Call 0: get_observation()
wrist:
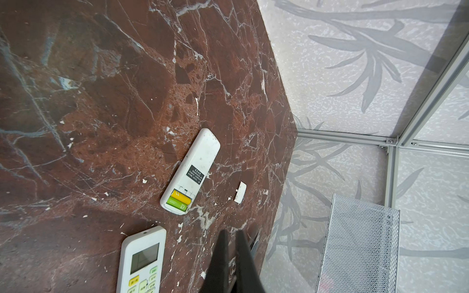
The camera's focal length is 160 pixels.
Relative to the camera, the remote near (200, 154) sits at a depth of 0.273 m.
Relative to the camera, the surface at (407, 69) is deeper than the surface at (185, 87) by 0.170 m.
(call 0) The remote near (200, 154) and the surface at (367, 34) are 0.469 m apart.
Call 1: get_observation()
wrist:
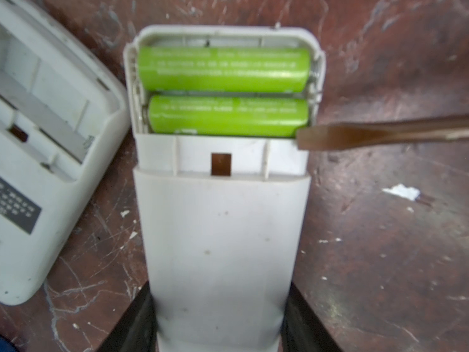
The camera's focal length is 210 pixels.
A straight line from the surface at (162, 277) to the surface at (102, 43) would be 0.079 m long.
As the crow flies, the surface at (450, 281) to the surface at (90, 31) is 0.155 m.
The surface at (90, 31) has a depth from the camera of 0.067 m.
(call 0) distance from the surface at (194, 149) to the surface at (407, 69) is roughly 0.566 m
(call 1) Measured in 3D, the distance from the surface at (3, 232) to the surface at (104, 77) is 0.079 m.
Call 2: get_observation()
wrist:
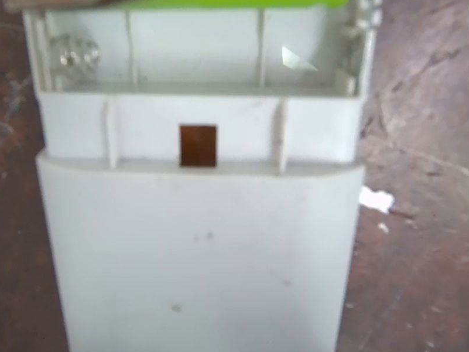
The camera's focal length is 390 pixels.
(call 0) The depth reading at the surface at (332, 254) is 0.580 m.
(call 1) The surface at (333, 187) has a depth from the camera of 0.077 m.
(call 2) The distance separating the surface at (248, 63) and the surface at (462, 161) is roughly 0.047 m.
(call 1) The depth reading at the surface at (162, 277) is 0.075 m.
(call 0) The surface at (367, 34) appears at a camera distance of 0.389 m.
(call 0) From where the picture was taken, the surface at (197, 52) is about 0.259 m away.
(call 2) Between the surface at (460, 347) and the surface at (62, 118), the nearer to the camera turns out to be the surface at (62, 118).
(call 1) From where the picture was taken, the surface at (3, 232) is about 0.083 m away.
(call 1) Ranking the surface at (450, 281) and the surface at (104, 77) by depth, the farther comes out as the surface at (450, 281).
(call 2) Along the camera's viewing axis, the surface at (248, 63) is 0.062 m out.
